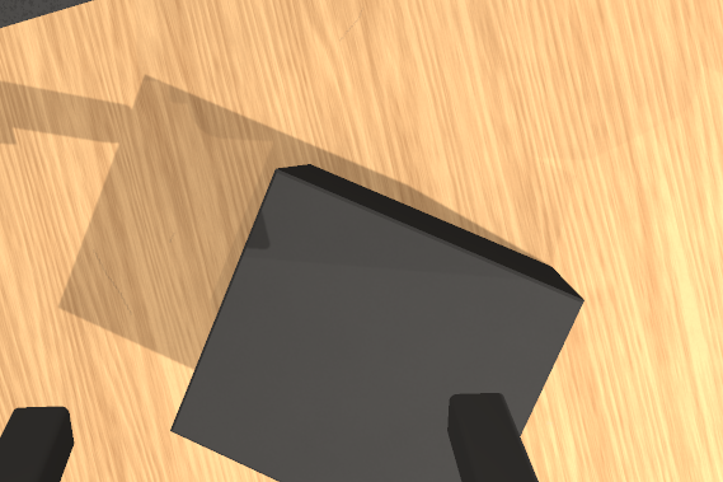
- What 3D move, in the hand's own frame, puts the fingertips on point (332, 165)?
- Roughly 19 millimetres right, 2 millimetres up and 132 millimetres forward.
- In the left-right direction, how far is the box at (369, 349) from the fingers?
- 25 millimetres right, more or less.
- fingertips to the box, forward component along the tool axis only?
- Still 58 millimetres.
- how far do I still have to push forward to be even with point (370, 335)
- 60 millimetres from the fingertips.
